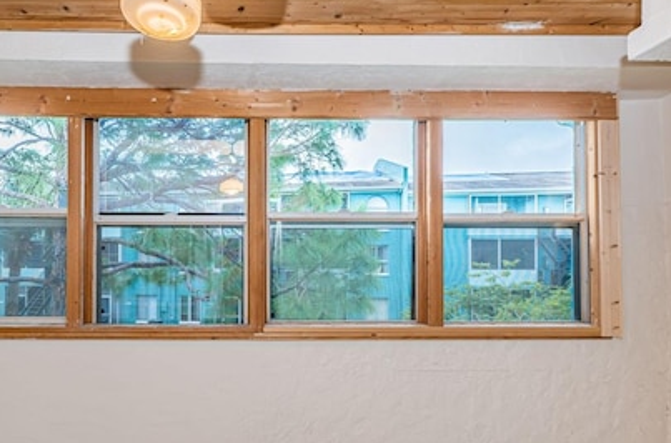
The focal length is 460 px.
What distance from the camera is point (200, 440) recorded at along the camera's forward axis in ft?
7.43

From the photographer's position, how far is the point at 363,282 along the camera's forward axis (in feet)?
8.64

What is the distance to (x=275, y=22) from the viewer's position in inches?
86.8

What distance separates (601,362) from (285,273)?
1775 millimetres

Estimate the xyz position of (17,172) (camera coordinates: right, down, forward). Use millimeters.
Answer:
(-1784, -279, 2376)

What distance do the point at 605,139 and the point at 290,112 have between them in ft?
5.64

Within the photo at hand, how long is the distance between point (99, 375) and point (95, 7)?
1783mm

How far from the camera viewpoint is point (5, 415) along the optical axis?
2103 mm

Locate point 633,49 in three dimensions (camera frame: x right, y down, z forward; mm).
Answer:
(1121, -648, 2060)

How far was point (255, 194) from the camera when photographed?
2509 mm

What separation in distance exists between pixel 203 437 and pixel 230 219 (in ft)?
3.91

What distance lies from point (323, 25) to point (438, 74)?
24.7 inches

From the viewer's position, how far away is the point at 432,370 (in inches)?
99.7

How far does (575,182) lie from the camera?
9.58ft

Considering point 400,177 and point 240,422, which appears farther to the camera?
point 400,177

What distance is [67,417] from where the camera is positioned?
7.09 ft

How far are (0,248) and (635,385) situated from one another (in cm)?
356

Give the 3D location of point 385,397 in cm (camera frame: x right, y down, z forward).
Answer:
(26, 95, 246)

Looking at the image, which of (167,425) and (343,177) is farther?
(343,177)

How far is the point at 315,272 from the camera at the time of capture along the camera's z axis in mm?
2602
